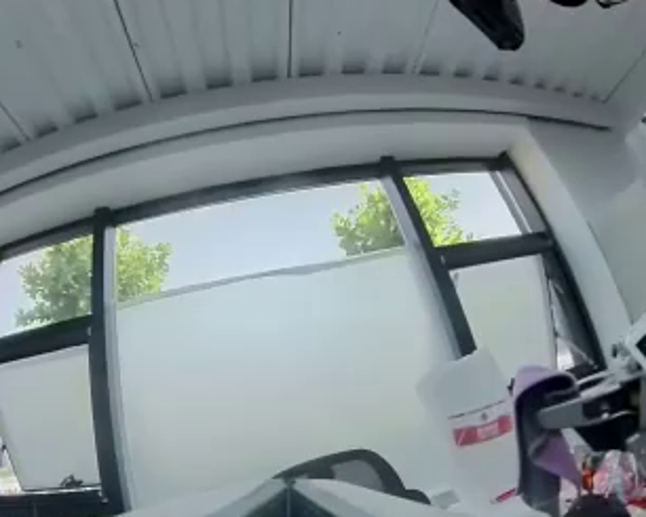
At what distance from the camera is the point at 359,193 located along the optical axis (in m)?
1.97

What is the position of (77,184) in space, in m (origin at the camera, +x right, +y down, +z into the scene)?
(-1.260, -0.441, 1.397)

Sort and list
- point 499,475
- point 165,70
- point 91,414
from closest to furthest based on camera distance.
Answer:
point 499,475, point 91,414, point 165,70

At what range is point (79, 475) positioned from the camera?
1.07 meters

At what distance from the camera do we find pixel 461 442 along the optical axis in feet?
2.85

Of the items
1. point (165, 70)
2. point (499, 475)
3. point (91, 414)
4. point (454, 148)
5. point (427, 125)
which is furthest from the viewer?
point (454, 148)

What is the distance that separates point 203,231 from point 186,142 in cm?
48.8

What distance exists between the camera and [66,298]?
1.46 metres

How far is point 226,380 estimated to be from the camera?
4.438 ft

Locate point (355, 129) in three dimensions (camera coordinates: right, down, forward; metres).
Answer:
(0.182, -0.696, 1.716)

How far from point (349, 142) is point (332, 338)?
1083mm

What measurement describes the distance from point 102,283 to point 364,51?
1.85 meters

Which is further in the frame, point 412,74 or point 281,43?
point 412,74

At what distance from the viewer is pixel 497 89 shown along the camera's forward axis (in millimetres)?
1938

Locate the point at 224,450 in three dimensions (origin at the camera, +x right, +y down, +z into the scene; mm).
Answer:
(-430, 853, 1206)

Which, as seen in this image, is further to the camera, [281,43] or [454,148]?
[454,148]

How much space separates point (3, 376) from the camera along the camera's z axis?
1.19 meters

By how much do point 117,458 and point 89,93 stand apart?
1.79 meters

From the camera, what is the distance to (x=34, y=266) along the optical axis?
1.53 metres

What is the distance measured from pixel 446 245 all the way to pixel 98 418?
1.99 meters

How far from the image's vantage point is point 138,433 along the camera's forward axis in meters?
1.18

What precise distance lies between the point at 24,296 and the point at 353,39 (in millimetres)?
2369

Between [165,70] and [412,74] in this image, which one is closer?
[165,70]
